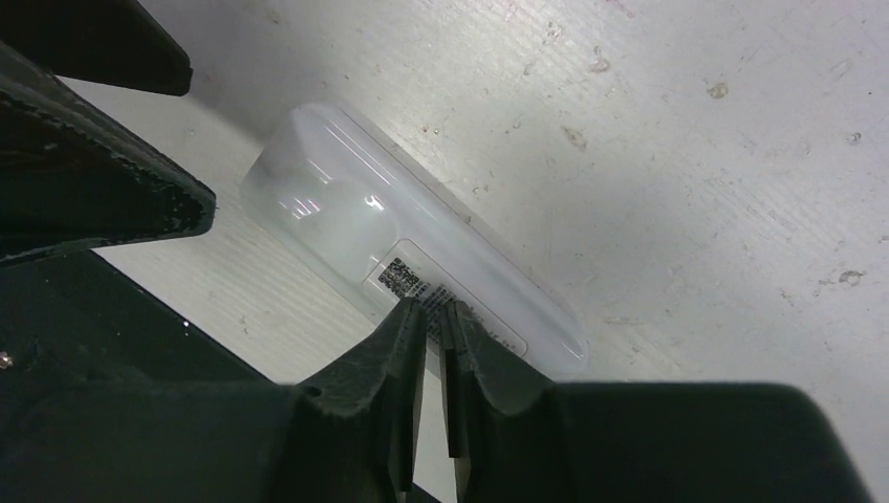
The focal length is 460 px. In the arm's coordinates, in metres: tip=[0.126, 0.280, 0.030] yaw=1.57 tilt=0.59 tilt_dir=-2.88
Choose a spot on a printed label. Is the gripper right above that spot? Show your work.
Printed label: pixel (409, 275)
Going straight down, the gripper lands at: (432, 304)
Error right in the image ≈ -0.008 m
Error up in the image ≈ 0.010 m
Image right, in the arm's axes = (cos(yaw), sin(yaw)) = (cos(1.57), sin(1.57)) = (0.001, 1.000)
Image up, in the arm's axes = (-sin(yaw), cos(yaw)) = (-1.000, 0.001)
Move = error right * image right + error up * image up = -0.008 * (0.001, 1.000) + 0.010 * (-1.000, 0.001) = (-0.010, -0.008) m
Goal = tip + move = (0.126, 0.280) + (-0.010, -0.008) = (0.116, 0.272) m
Length of the move = sqrt((-0.010)^2 + (-0.008)^2) = 0.013 m
Lined up (within 0.02 m)? 0.013 < 0.02, so yes
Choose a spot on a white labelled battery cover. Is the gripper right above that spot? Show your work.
White labelled battery cover: pixel (334, 198)
Going straight down, the gripper lands at: (432, 304)
Error right in the image ≈ -0.032 m
Error up in the image ≈ 0.035 m
Image right, in the arm's axes = (cos(yaw), sin(yaw)) = (cos(1.57), sin(1.57)) = (0.001, 1.000)
Image up, in the arm's axes = (-sin(yaw), cos(yaw)) = (-1.000, 0.001)
Move = error right * image right + error up * image up = -0.032 * (0.001, 1.000) + 0.035 * (-1.000, 0.001) = (-0.035, -0.032) m
Goal = tip + move = (0.126, 0.280) + (-0.035, -0.032) = (0.091, 0.248) m
Length of the move = sqrt((-0.035)^2 + (-0.032)^2) = 0.047 m
Lined up (within 0.02 m)? 0.047 >= 0.02, so no
